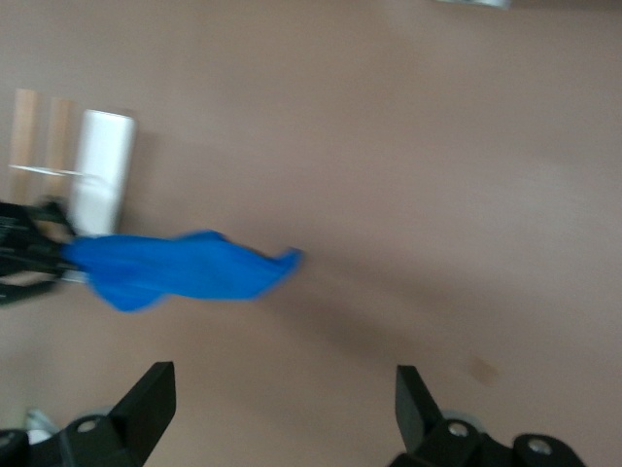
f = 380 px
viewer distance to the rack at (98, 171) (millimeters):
701
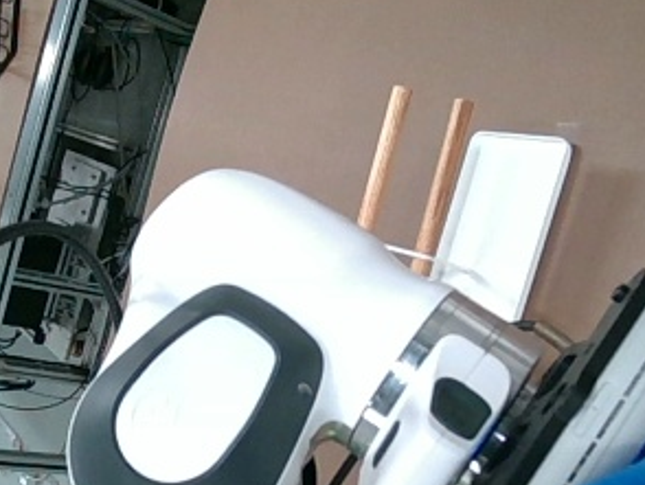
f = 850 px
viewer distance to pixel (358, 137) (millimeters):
907
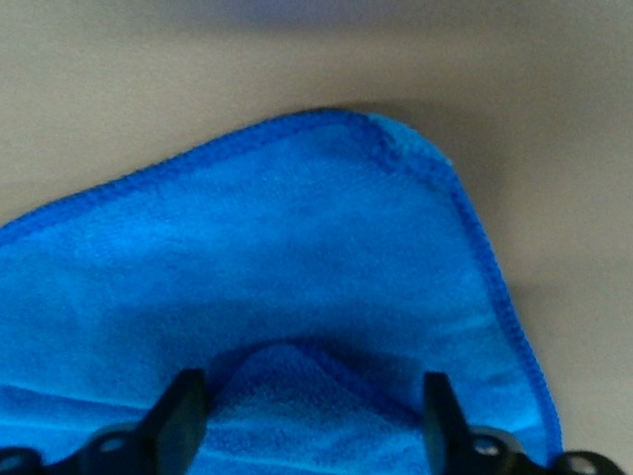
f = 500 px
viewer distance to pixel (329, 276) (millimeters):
139
